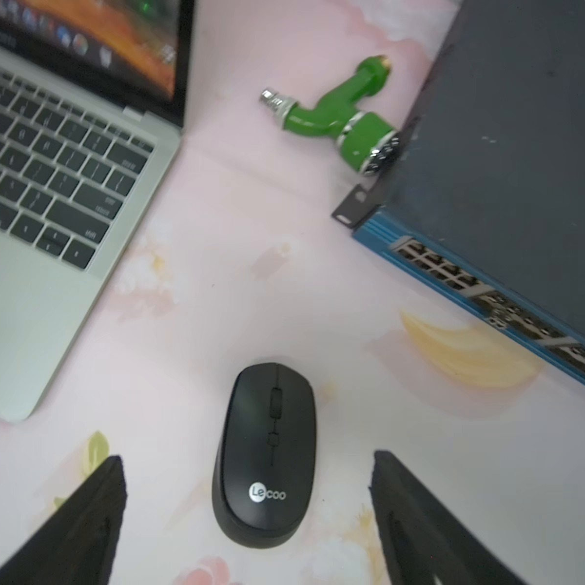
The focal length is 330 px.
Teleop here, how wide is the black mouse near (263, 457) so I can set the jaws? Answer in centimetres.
5.9cm.
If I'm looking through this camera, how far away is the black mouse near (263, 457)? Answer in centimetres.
19.2cm.
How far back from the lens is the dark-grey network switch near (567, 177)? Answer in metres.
0.253m.
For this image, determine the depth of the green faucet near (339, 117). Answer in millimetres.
257mm.
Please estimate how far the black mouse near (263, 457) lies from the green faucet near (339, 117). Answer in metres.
0.234m.
